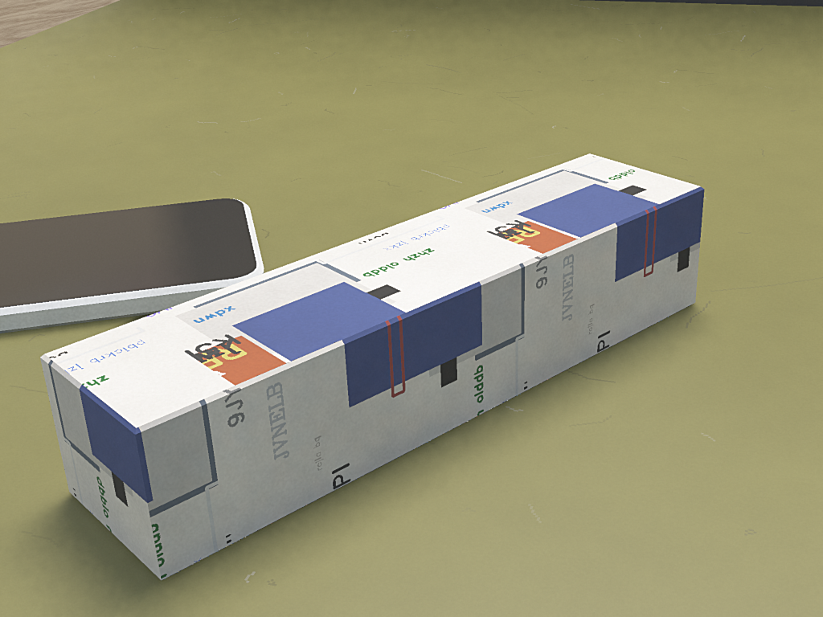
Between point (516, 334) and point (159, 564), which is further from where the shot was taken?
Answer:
point (516, 334)
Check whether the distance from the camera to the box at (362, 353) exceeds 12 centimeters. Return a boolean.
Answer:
True
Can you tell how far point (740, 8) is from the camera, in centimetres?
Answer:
67.5
